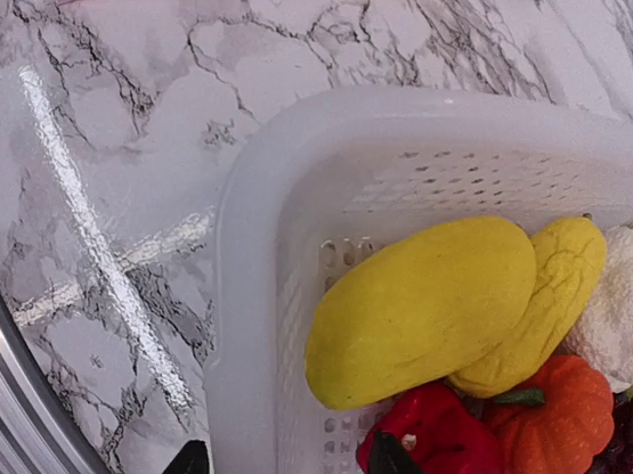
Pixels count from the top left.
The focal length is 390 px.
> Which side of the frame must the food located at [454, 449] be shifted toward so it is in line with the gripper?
Left
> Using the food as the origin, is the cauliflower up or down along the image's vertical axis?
Up
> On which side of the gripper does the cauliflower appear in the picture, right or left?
Right
